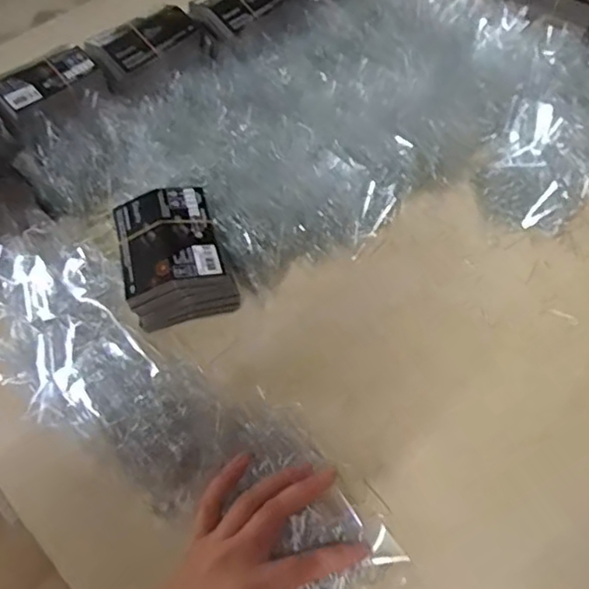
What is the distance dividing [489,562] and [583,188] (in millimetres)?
333

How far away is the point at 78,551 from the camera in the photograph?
422mm

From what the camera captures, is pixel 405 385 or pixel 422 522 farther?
pixel 405 385

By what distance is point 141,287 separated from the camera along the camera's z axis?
0.46 metres

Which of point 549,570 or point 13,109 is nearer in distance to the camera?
point 549,570

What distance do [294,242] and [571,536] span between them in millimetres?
294

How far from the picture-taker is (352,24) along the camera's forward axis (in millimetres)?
667

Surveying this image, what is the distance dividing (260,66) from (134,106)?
0.428ft

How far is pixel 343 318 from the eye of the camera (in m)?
0.51

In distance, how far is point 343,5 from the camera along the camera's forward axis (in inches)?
26.75

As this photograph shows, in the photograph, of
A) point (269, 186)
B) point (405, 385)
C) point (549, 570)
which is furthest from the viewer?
point (269, 186)

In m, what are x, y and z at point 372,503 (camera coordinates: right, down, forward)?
(0.053, 0.143, 0.426)

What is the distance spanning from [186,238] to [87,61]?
10.60 inches

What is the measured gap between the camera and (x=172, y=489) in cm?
42.1

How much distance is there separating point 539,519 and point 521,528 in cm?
1.4

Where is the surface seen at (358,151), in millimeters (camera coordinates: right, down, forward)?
(57, -128, 559)

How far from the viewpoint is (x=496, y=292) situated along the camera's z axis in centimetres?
51.9

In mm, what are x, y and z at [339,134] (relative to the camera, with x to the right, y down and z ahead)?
(42, -148, 575)

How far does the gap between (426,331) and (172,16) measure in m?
0.43

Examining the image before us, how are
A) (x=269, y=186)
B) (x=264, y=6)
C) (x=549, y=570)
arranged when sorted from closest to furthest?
(x=549, y=570), (x=269, y=186), (x=264, y=6)

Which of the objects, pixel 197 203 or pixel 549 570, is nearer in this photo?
pixel 549 570

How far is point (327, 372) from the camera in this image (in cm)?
48.5

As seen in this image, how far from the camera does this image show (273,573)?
35.8 centimetres
